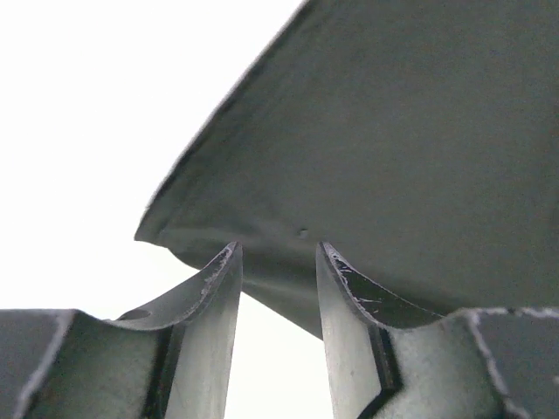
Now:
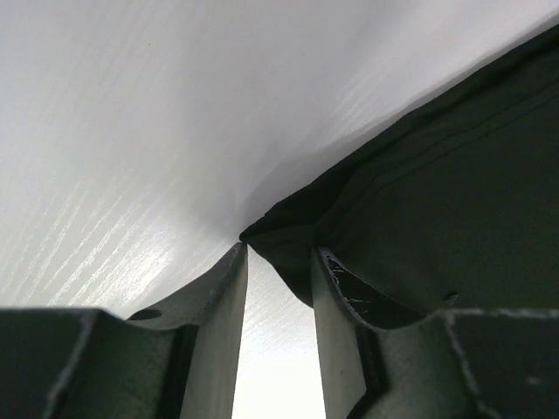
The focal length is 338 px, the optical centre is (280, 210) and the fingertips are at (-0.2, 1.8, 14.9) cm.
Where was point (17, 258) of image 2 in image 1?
out of view
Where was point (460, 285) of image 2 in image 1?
[309, 218]
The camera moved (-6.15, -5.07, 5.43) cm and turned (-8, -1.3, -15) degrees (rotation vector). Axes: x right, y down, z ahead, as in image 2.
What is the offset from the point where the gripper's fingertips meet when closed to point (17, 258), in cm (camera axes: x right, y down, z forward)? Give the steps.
Match in image 1: out of view, so can't triangulate
Depth ≈ 17.2 cm
Right of the camera ≈ -13.6 cm
Down from the camera ≈ 2.5 cm
Offset = (right, down, depth) - fingertips = (-13.6, 2.5, 17.2) - (-0.2, 1.8, 14.9) = (-13.4, 0.7, 2.3) cm
Between the fingers? no
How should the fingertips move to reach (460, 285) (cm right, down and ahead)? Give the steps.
Match in image 1: (309, 218)
Lens distortion: small
Without the rotation = (309, 218) rotated by (8, 1.3, 15) degrees = (320, 179)
Disparity in x = 320 - 460 = -140 px
Pixels from centre = 320 - 280 = 40 px
Depth = (focal length · move right - pixels from centre · move ahead) / disparity = (338 · (-6.15) - 40 · 5.43) / (-140) = (-2078.7 - 217.2) / (-140) = -2295.9 / (-140) = 16.4 cm
Right of the camera ≈ 8.9 cm
Down from the camera ≈ 3.7 cm
Offset = (right, down, depth) - fingertips = (8.9, 3.7, 16.4) - (-0.2, 1.8, 14.9) = (9.1, 1.9, 1.5) cm
Between the fingers? no
